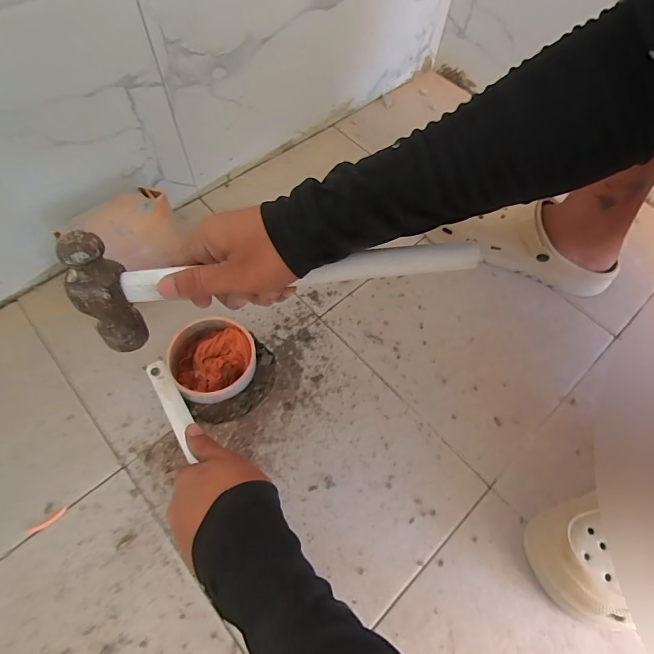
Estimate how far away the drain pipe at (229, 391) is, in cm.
51.6
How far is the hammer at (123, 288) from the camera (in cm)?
31.4
